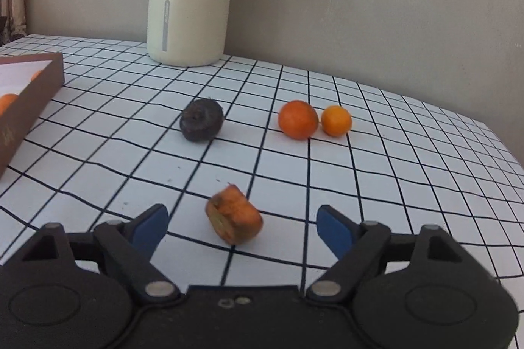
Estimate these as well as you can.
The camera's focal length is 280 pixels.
The way the orange-brown chunk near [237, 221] must go, vertically in the frame, to land at the dark wrinkled fruit near [201, 121] is up.
the dark wrinkled fruit near [201, 121] is the destination; in depth from the camera, the orange-brown chunk goes farther
